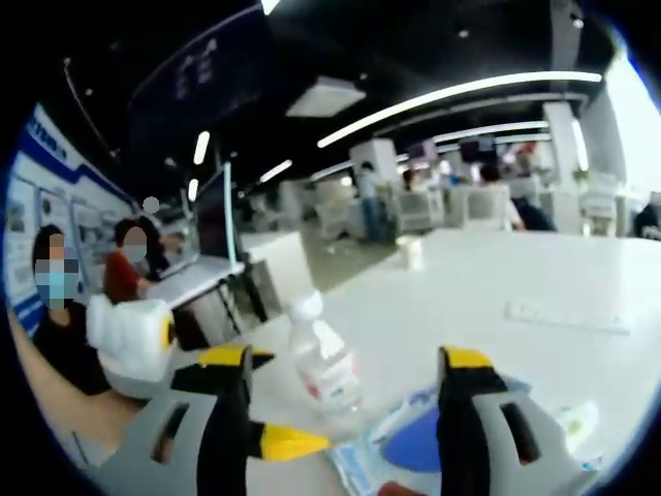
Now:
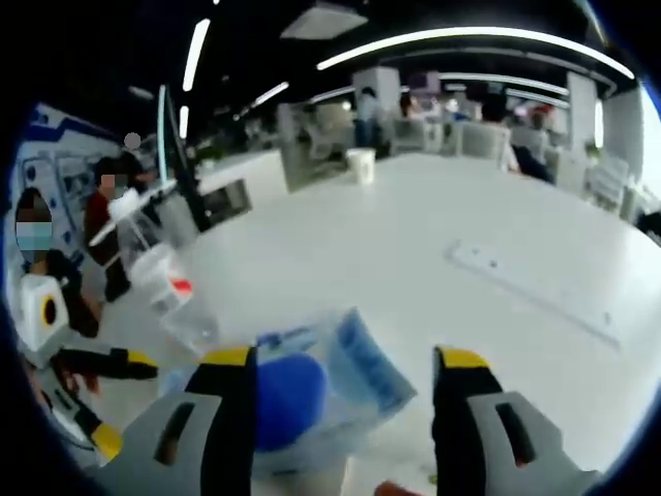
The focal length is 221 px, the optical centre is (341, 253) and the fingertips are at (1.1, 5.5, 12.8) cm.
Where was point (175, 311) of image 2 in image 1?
[348, 394]
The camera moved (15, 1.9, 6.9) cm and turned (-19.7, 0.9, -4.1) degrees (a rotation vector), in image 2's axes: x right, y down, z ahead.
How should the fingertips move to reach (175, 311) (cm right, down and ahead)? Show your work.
Same point in image 1: (348, 394)
Lens distortion: too large to triangulate
Estimated depth ~ 15.7 cm
Right of the camera ~ -15.5 cm
Down from the camera ~ 5.4 cm
Offset = (right, down, depth) - fingertips = (-15.5, 5.4, 15.7) - (1.1, 5.5, 12.8) = (-16.6, -0.1, 2.9) cm
Between the fingers? no
